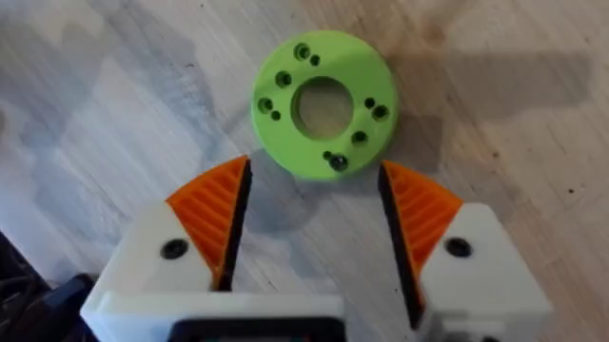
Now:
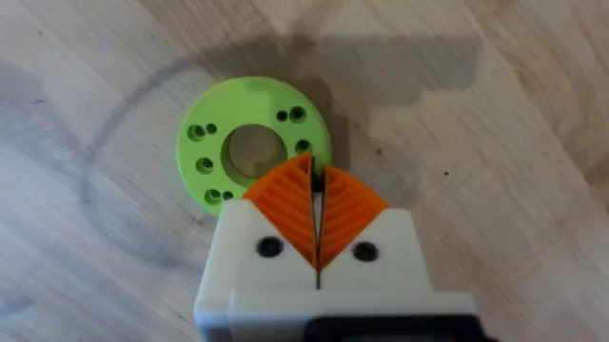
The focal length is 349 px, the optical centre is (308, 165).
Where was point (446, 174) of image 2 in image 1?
[571, 192]
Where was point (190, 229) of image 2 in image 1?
[293, 201]
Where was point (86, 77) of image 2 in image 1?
[230, 48]
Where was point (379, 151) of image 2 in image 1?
[496, 155]
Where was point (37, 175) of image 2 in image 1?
[176, 128]
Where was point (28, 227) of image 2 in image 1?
[160, 172]
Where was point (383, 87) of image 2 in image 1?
[513, 87]
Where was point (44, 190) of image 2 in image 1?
[178, 143]
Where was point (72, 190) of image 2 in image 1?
[200, 146]
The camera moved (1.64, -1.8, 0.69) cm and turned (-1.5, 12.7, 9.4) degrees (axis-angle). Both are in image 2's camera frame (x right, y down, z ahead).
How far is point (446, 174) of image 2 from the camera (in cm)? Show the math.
Same point in image 1: (571, 192)
Lens distortion: small
Without the rotation = (571, 192) rotated by (1.5, -12.7, -9.4) degrees = (466, 148)
Shift in y = 148 - 174 = -26 px
Pixels from centre = 148 - 165 = -17 px
Depth = (focal length · move down - pixels from centre · move ahead) / shift = (349 · (-1.8) - (-17) · 0.69) / (-26) = (-628.2 - (-11.73)) / (-26) = -616.47 / (-26) = 23.7 cm
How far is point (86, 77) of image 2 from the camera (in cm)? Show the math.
Same point in image 1: (230, 48)
Lens distortion: small
Without the rotation = (230, 48) rotated by (1.5, -12.7, -9.4) degrees = (121, 50)
Shift in x = 121 - 86 = 35 px
Pixels from centre = 121 - 308 = -187 px
Depth = (focal length · move right - pixels from centre · move ahead) / shift = (349 · 1.64 - (-187) · 0.69) / 35 = (572.36 - (-129.03)) / 35 = 701.39 / 35 = 20.0 cm
